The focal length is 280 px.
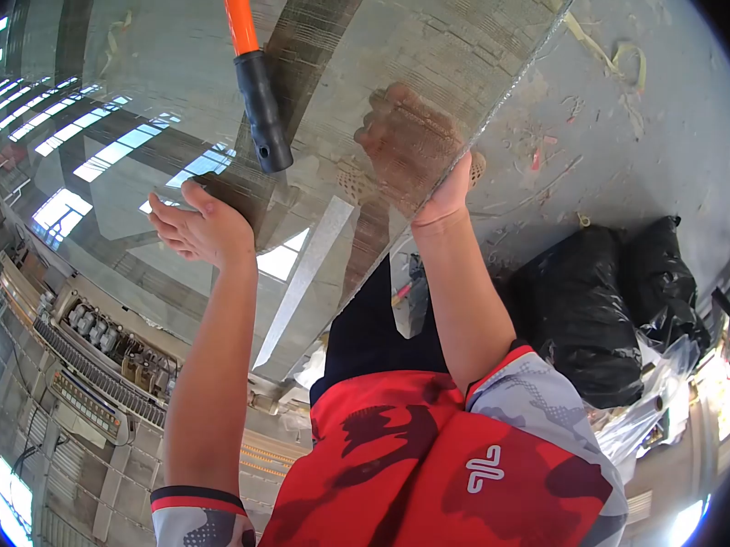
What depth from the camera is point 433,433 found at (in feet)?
0.872

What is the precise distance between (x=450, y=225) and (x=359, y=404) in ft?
1.077

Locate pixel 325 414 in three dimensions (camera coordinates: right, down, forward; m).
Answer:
(-0.070, 0.263, 0.471)

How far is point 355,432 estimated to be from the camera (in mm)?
299

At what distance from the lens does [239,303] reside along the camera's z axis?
0.895 feet

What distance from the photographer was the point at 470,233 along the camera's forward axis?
27.8 cm

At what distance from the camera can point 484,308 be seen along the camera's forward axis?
0.940 ft

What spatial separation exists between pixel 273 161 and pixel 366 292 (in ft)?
1.514

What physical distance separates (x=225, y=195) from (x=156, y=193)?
0.365ft

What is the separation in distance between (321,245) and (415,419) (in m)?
0.232

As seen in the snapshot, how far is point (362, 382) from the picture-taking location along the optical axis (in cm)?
47.3

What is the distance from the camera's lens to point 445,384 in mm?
433

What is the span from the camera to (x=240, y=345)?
26.0 cm

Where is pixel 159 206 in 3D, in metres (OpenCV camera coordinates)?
(-0.257, -0.084, 0.278)

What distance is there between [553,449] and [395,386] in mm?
310

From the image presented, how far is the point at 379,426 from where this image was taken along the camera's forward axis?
29.5 centimetres

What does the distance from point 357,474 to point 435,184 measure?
285 millimetres

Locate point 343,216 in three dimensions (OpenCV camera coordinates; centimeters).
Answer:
(-2.2, -5.8, 28.2)
